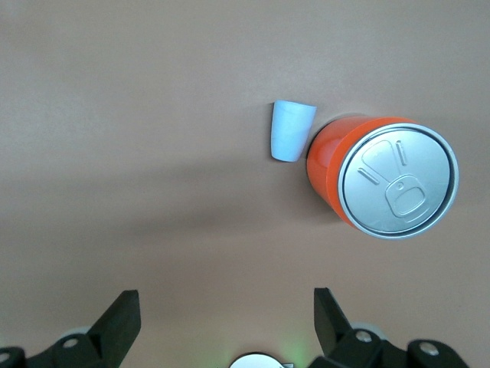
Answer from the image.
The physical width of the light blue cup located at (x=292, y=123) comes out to 3 inches.
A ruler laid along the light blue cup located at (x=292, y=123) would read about 4 inches.
